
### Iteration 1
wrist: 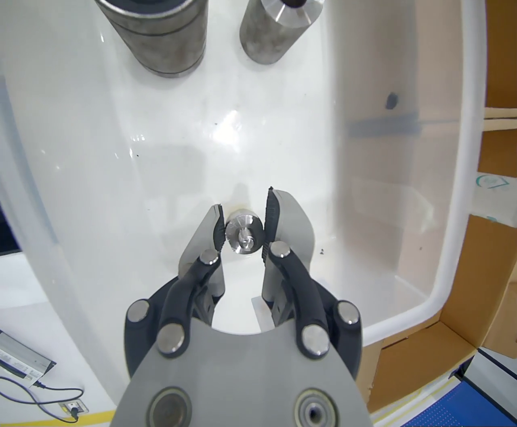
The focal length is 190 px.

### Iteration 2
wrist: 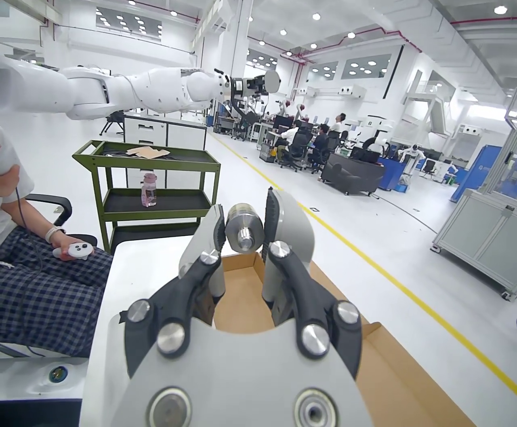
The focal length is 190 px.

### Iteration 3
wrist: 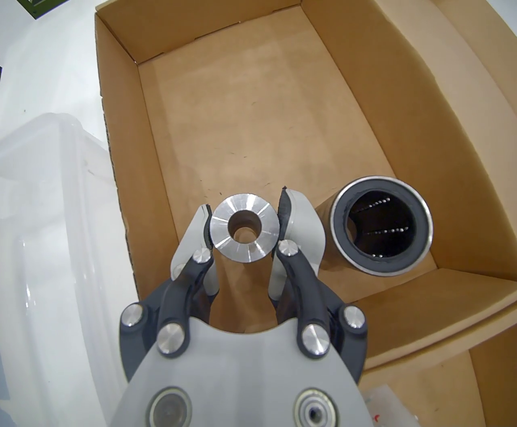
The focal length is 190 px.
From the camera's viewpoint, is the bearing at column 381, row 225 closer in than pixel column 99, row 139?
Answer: yes
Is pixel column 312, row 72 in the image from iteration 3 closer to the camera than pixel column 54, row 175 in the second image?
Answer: yes
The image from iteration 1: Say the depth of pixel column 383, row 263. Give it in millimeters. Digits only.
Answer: 148
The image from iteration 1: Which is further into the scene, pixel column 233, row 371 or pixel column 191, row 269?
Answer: pixel column 191, row 269
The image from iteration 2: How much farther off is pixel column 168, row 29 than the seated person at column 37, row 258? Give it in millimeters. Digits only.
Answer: 5171
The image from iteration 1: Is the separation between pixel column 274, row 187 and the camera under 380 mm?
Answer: yes
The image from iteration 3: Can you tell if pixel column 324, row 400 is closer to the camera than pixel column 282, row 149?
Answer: yes
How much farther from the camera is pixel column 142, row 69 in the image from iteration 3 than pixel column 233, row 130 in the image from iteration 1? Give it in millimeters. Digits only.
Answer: 59
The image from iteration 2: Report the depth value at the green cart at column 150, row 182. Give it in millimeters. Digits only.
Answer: 1229
